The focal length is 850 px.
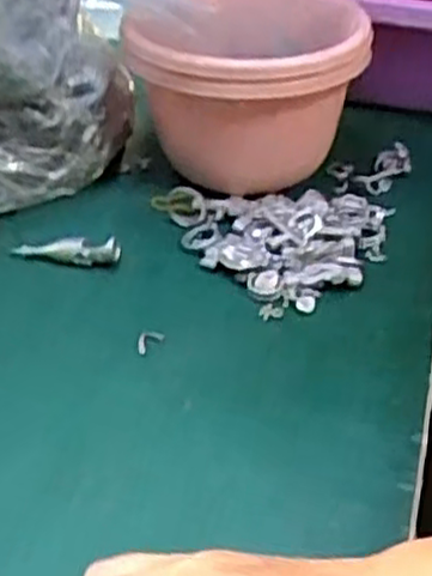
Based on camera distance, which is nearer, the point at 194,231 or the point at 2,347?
the point at 2,347

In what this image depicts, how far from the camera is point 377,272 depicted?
485mm

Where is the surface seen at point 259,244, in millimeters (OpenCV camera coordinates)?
(25, -25, 500)

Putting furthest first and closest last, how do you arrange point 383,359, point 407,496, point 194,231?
point 194,231
point 383,359
point 407,496

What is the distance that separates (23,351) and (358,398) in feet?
0.583

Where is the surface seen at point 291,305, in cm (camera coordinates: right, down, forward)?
(4.1, 1.0, 46.7)

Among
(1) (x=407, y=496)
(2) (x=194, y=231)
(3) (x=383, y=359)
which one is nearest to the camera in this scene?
(1) (x=407, y=496)

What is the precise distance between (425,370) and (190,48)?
0.727ft

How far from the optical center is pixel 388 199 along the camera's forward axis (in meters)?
0.549

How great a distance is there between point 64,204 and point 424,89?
26.9cm

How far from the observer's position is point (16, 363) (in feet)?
1.478

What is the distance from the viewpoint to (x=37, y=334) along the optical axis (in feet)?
1.516

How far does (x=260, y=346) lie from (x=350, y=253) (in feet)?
0.286

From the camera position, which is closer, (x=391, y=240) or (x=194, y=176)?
(x=391, y=240)

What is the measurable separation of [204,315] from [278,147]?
131 mm

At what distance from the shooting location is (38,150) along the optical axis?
54.4 centimetres

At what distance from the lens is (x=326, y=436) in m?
0.393

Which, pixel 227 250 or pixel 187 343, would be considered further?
pixel 227 250

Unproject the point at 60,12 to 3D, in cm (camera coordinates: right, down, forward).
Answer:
(-9.4, -16.6, 54.4)

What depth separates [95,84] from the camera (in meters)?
0.542

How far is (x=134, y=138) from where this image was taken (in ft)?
2.029

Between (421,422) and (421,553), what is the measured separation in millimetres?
119

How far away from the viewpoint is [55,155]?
54.9 centimetres
